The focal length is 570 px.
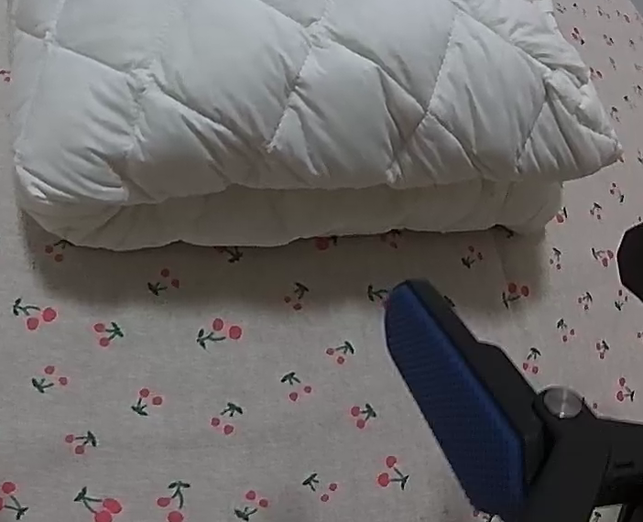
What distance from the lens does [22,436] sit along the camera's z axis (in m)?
0.188

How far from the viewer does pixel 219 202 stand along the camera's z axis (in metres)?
0.204

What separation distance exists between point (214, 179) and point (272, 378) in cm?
9.1

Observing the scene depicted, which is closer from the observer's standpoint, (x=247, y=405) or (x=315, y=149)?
(x=315, y=149)

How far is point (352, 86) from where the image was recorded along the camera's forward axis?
172mm

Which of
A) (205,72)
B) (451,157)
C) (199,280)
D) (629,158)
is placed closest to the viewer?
(205,72)

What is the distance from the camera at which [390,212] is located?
0.238 m

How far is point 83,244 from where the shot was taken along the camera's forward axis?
21.5 cm

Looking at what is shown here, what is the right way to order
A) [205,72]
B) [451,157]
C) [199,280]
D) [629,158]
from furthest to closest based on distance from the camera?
[629,158] > [199,280] > [451,157] > [205,72]

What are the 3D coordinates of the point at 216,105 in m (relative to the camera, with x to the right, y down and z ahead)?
(-0.031, -0.047, 0.163)

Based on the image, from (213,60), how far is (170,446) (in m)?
0.144

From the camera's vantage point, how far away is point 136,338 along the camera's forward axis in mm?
218

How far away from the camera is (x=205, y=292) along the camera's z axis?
23.5 centimetres

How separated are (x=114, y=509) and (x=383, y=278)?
152mm

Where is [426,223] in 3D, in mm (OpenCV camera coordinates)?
(48, -15, 255)

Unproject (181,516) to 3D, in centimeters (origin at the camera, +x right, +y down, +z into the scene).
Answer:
(-4.5, 10.1, 19.9)

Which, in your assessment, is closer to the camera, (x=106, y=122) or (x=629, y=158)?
(x=106, y=122)

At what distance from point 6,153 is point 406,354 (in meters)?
0.202

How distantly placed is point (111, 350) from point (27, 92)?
0.347ft

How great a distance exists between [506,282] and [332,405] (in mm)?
115

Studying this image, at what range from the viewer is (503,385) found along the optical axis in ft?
0.301

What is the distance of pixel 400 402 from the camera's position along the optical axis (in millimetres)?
247
